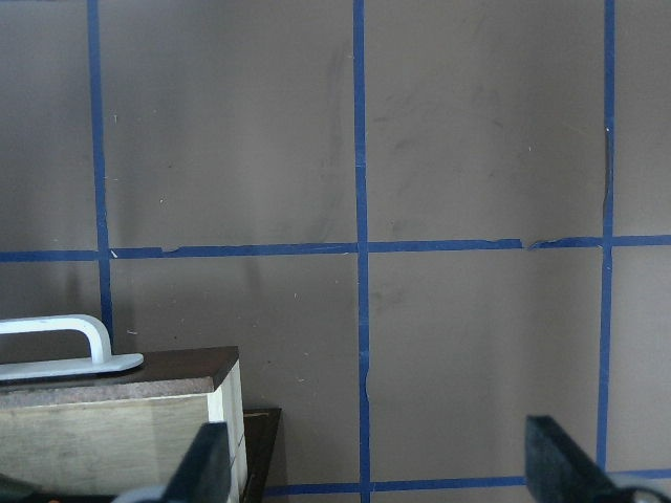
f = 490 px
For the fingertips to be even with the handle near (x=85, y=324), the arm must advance 0.180 m.
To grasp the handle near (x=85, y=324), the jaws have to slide left.
